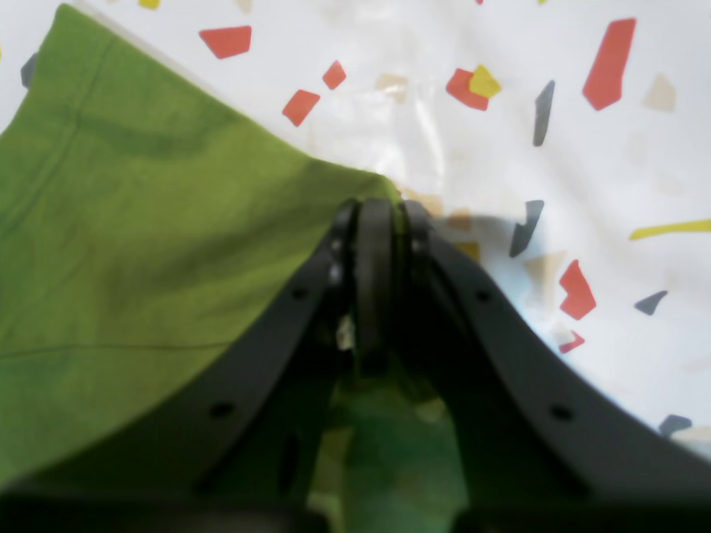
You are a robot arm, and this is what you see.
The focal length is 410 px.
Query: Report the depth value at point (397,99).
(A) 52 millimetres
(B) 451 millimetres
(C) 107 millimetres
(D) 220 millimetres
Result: C
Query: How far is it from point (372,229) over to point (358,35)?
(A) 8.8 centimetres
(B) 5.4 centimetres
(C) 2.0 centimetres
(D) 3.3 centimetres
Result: B
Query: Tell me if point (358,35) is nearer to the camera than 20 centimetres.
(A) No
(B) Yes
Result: B
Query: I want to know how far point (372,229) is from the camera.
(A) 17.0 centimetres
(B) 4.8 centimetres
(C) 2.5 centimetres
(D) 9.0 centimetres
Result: D
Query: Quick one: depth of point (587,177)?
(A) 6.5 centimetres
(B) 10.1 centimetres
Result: B
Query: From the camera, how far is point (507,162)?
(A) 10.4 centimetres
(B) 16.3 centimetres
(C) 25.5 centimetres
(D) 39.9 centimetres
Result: A
